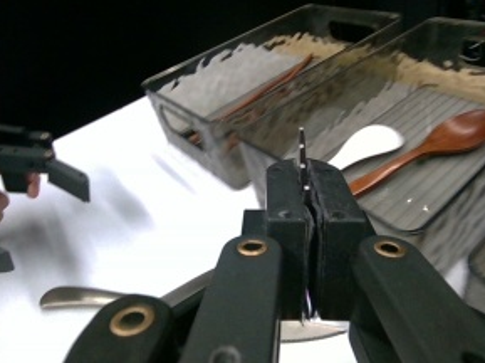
### If I crop a thin strip at a time from the left side, which of the wooden spoon at (464, 131) or the white spoon at (375, 140) stays in the picture longer?
(A) the wooden spoon
(B) the white spoon
(A) the wooden spoon

### If you faced the camera, which of your ears, right or left, would be nearer to the white spoon at (375, 140)?
(A) right
(B) left
(B) left

